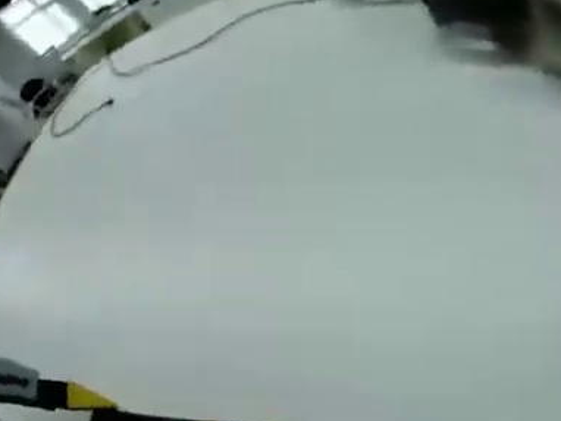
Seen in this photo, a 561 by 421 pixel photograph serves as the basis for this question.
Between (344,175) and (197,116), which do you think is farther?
(197,116)

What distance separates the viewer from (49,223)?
385 millimetres

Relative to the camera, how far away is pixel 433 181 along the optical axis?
0.690ft

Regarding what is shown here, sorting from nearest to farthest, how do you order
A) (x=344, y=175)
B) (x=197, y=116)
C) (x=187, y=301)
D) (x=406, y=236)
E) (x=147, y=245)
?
1. (x=406, y=236)
2. (x=187, y=301)
3. (x=344, y=175)
4. (x=147, y=245)
5. (x=197, y=116)

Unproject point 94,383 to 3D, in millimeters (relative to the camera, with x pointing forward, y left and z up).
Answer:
(197, 155, -143)

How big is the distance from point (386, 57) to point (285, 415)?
0.366m

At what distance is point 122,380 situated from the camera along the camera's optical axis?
192 millimetres

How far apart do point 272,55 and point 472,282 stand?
37.9 cm

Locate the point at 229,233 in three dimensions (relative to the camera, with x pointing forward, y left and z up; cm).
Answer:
(24.1, 4.0, -1.8)

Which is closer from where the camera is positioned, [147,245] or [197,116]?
[147,245]

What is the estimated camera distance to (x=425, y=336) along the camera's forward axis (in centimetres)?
15.3

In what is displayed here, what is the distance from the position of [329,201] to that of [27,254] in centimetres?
45.8

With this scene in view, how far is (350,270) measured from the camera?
19.2 cm

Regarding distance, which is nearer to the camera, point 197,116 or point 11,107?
point 197,116

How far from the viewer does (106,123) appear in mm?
504

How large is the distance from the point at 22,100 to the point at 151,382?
376.2cm

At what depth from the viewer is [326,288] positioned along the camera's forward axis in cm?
19.0

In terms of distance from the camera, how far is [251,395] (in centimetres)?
16.2

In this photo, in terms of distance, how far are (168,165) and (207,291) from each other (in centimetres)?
17.5

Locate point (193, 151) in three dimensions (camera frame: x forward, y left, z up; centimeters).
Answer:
(32.7, 9.2, 6.6)

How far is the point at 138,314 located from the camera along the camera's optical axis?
22.5cm

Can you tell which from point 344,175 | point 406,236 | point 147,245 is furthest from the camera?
point 147,245

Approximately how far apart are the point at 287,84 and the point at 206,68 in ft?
0.623
